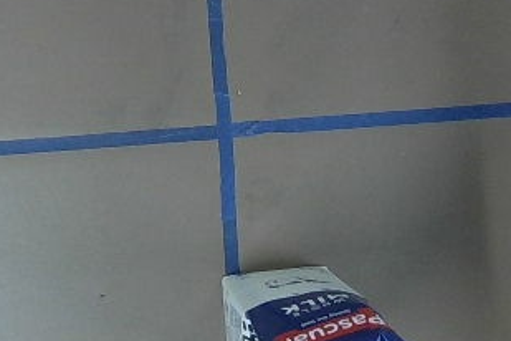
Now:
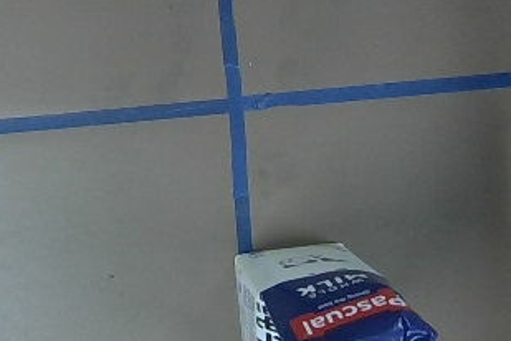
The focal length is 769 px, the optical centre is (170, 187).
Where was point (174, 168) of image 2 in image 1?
[165, 191]
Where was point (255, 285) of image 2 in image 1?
[241, 305]
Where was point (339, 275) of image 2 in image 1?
[322, 295]
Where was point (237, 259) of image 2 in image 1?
[224, 280]
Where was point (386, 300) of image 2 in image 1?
[365, 318]
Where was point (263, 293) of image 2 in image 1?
[249, 312]
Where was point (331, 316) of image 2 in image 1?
[314, 334]
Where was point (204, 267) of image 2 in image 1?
[192, 288]
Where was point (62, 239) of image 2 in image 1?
[54, 258]
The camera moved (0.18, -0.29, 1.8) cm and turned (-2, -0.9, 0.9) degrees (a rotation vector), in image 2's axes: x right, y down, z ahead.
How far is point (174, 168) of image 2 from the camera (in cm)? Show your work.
Match in image 1: (165, 191)
Lens distortion: small
Without the rotation = (165, 191) rotated by (2, 0.9, -0.9) degrees = (177, 164)
Shift in y = 164 − 168 = -4 px, too small to triangulate
Depth ≈ 52.3 cm
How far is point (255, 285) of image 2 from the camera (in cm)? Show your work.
Match in image 1: (241, 305)
Lens distortion: small
Without the rotation = (241, 305) rotated by (2, 0.9, -0.9) degrees = (254, 277)
Shift in y = 277 − 285 = -8 px, too small to triangulate
Depth ≈ 44.1 cm
